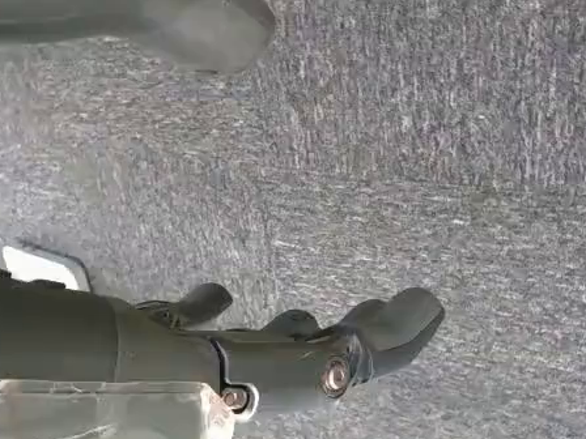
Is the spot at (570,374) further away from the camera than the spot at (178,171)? nope
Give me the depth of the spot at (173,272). roughly 1.057 m
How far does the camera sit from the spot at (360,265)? roughly 0.809 m
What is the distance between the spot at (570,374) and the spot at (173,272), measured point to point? roughly 0.678 m
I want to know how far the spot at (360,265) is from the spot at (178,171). roughly 0.345 m
